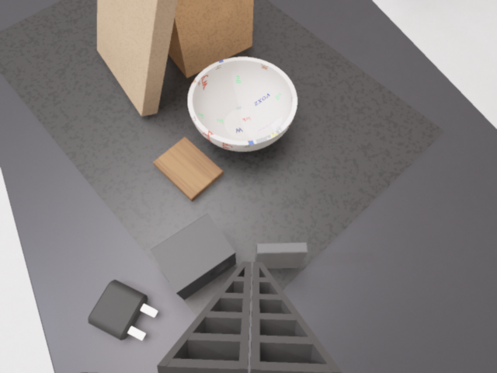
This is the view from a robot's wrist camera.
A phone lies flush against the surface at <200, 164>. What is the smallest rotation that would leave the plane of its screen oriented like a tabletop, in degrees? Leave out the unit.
0
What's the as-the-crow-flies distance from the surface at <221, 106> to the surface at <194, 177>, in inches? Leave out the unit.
4.0
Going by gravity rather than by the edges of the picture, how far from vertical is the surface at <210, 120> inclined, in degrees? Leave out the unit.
48
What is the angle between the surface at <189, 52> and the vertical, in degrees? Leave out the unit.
0
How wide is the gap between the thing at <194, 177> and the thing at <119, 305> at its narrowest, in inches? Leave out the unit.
4.2
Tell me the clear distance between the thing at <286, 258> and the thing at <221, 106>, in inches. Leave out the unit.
4.3
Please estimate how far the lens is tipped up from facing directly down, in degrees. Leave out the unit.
25
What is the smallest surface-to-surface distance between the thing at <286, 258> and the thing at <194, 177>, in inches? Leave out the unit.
3.7
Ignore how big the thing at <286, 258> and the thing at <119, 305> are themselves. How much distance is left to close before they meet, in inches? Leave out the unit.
4.0
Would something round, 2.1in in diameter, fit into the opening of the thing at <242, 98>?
Yes.
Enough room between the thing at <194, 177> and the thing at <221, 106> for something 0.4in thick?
Yes.
